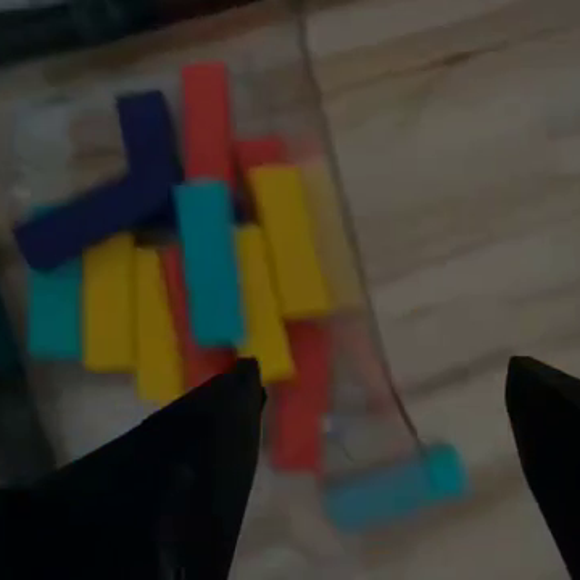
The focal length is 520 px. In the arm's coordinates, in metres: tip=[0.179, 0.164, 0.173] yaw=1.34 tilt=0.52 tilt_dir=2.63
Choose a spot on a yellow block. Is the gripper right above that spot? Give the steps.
Yellow block: pixel (277, 369)
Where the gripper would land: (315, 378)
Error right in the picture ≈ -0.020 m
Error up in the picture ≈ 0.005 m
Picture right, in the arm's axes = (cos(yaw), sin(yaw)) = (cos(1.34), sin(1.34)) = (0.229, 0.973)
Picture up, in the arm's axes = (-sin(yaw), cos(yaw)) = (-0.973, 0.229)
Move = error right * picture right + error up * picture up = -0.020 * (0.229, 0.973) + 0.005 * (-0.973, 0.229) = (-0.009, -0.018) m
New position = tip + move = (0.179, 0.164) + (-0.009, -0.018) = (0.170, 0.146) m
Distance to move = sqrt((-0.009)^2 + (-0.018)^2) = 0.02012 m
Lined up (within 0.02 m)? 0.02012 >= 0.02, so no
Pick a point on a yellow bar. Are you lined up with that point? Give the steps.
Yellow bar: pixel (108, 353)
Where the gripper would land: (315, 378)
Error right in the picture ≈ -0.101 m
Error up in the picture ≈ 0.012 m
Picture right, in the arm's axes = (cos(yaw), sin(yaw)) = (cos(1.34), sin(1.34)) = (0.229, 0.973)
Picture up, in the arm's axes = (-sin(yaw), cos(yaw)) = (-0.973, 0.229)
Move = error right * picture right + error up * picture up = -0.101 * (0.229, 0.973) + 0.012 * (-0.973, 0.229) = (-0.035, -0.096) m
New position = tip + move = (0.179, 0.164) + (-0.035, -0.096) = (0.144, 0.068) m
Distance to move = sqrt((-0.035)^2 + (-0.096)^2) = 0.102 m
Lined up (within 0.02 m)? 0.102 >= 0.02, so no
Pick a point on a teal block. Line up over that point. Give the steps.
Teal block: pixel (202, 198)
Where the gripper would land: (315, 378)
Error right in the picture ≈ -0.057 m
Error up in the picture ≈ 0.084 m
Picture right, in the arm's axes = (cos(yaw), sin(yaw)) = (cos(1.34), sin(1.34)) = (0.229, 0.973)
Picture up, in the arm's axes = (-sin(yaw), cos(yaw)) = (-0.973, 0.229)
Move = error right * picture right + error up * picture up = -0.057 * (0.229, 0.973) + 0.084 * (-0.973, 0.229) = (-0.095, -0.036) m
New position = tip + move = (0.179, 0.164) + (-0.095, -0.036) = (0.084, 0.128) m
Distance to move = sqrt((-0.095)^2 + (-0.036)^2) = 0.102 m
Lined up before moving (within 0.02 m)? 0.102 >= 0.02, so no
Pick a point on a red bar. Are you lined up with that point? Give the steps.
Red bar: pixel (205, 361)
Where the gripper would land: (315, 378)
Error right in the picture ≈ -0.054 m
Error up in the picture ≈ 0.009 m
Picture right, in the arm's axes = (cos(yaw), sin(yaw)) = (cos(1.34), sin(1.34)) = (0.229, 0.973)
Picture up, in the arm's axes = (-sin(yaw), cos(yaw)) = (-0.973, 0.229)
Move = error right * picture right + error up * picture up = -0.054 * (0.229, 0.973) + 0.009 * (-0.973, 0.229) = (-0.021, -0.050) m
New position = tip + move = (0.179, 0.164) + (-0.021, -0.050) = (0.158, 0.114) m
Distance to move = sqrt((-0.021)^2 + (-0.050)^2) = 0.054 m
Lined up (within 0.02 m)? 0.054 >= 0.02, so no
